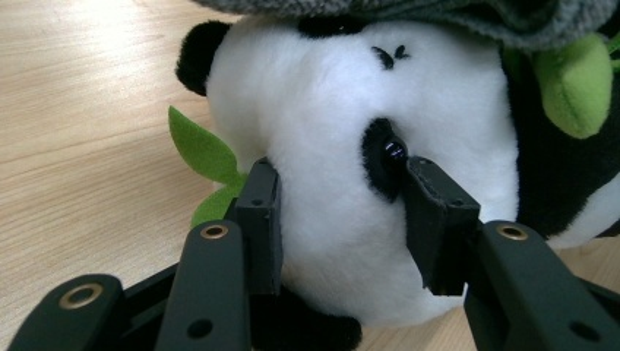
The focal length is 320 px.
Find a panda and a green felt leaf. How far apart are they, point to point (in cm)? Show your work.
Panda: at (322, 85), depth ≈ 9.7 cm
Green felt leaf: at (573, 70), depth ≈ 9.0 cm
Gap across the image ≈ 7.2 cm
Depth gap = 9.7 - 9.0 = 0.7 cm
Total distance = √(gap across the image² + depth gap²) = √(7.2² + 0.7²) = 7.2 cm
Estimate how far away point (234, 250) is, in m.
0.07
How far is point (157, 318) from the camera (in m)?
0.06
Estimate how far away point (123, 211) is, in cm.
14.4
